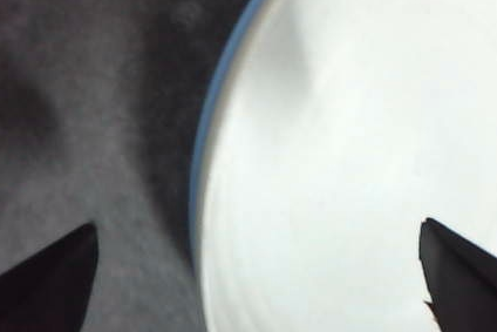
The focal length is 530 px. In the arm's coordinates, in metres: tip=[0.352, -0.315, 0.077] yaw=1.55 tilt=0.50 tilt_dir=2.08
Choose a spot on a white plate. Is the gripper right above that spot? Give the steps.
White plate: at (424, 63)
Where the gripper would land: (215, 199)
Offset right in the picture ~ 0.082 m
Offset up in the picture ~ 0.037 m
Picture right, in the arm's axes = (cos(yaw), sin(yaw)) = (cos(1.55), sin(1.55)) = (0.021, 1.000)
Picture up, in the arm's axes = (-sin(yaw), cos(yaw)) = (-1.000, 0.021)
Move = offset right * picture right + offset up * picture up = 0.082 * (0.021, 1.000) + 0.037 * (-1.000, 0.021) = (-0.035, 0.083) m
Goal = tip + move = (0.352, -0.315) + (-0.035, 0.083) = (0.317, -0.232) m
Length of the move = sqrt((-0.035)**2 + 0.083**2) = 0.090 m
Lined up (within 0.02 m)? 0.090 >= 0.02, so no
